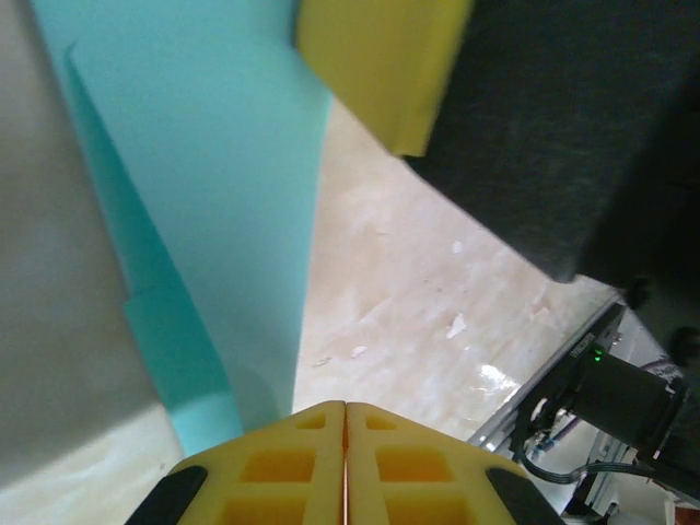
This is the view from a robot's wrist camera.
- Quick sanity check: the surface at (299,338) more than 0.07 m out from the camera?
A: No B: Yes
- B: Yes
- Give the depth of the surface at (661,464) relative to the camera.
A: 0.194 m B: 0.305 m
- B: 0.305 m
- The surface at (347,458) is how far from the camera?
A: 0.071 m B: 0.143 m
- A: 0.071 m
- Need the closer of the surface at (119,496) and the surface at (350,482) to the camera.
A: the surface at (350,482) B: the surface at (119,496)
- A: the surface at (350,482)
- How far is the surface at (315,380) from me, looking through this camera?
A: 0.085 m B: 0.133 m C: 0.207 m
- B: 0.133 m
